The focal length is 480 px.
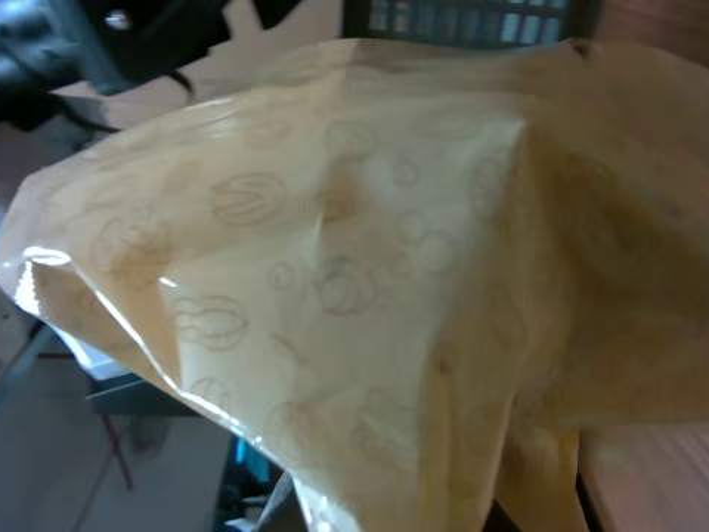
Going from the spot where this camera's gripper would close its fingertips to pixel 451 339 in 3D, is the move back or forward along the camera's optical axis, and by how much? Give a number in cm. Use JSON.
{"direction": "back", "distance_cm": 2.9}

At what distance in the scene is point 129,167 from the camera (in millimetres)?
80

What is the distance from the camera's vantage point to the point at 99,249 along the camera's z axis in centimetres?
7.1

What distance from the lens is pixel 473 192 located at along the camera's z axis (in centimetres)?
6.8

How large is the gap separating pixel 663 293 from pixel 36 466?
3209 mm

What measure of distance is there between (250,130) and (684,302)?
7.8cm

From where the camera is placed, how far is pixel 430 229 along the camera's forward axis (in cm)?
6.8

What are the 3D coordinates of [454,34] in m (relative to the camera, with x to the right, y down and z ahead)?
(0.104, -0.241, 0.490)

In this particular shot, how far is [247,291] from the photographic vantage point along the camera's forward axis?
0.225ft

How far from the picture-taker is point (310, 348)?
6.6 cm

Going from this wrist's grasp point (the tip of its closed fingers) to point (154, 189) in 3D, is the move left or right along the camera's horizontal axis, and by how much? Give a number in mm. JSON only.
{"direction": "left", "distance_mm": 37}

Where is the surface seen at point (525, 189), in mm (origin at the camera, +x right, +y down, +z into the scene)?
(25, -11, 68)

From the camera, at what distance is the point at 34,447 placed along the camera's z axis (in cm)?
260.3

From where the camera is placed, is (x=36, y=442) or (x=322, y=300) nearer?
(x=322, y=300)

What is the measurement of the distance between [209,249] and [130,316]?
1.5cm

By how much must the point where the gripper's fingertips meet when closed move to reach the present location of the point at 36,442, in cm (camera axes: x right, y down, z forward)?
(-166.6, 89.0, 252.0)

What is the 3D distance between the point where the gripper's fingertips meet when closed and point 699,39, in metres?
0.42

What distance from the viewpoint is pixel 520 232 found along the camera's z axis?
68 mm

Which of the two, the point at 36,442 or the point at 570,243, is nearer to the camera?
the point at 570,243

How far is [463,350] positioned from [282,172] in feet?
0.12

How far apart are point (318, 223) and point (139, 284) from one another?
2.7 cm

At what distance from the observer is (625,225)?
0.242 ft

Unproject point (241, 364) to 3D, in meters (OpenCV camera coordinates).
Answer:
(-0.015, 0.013, 0.067)
